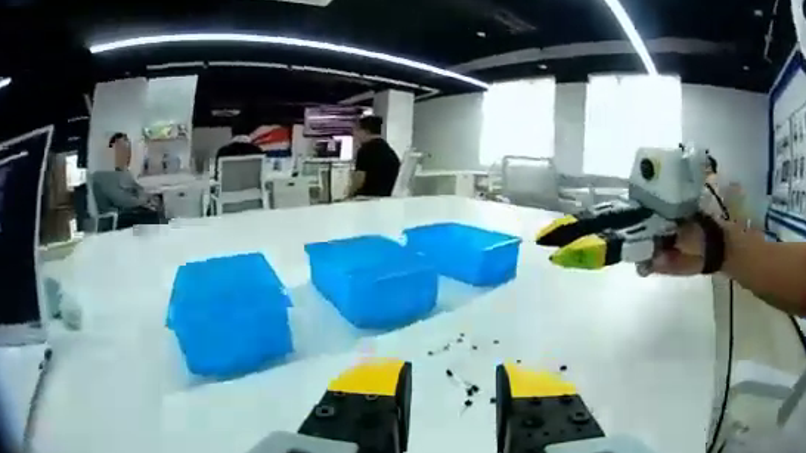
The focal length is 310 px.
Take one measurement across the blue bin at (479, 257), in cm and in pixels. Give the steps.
Actual span ≈ 18.0 cm
Opposite edges: (405, 241), (515, 265)
Apparent span = √((515 - 405)² + (265 - 241)²) = 113 px
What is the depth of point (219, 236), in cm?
59.3
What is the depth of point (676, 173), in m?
0.231
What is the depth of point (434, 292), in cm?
35.1
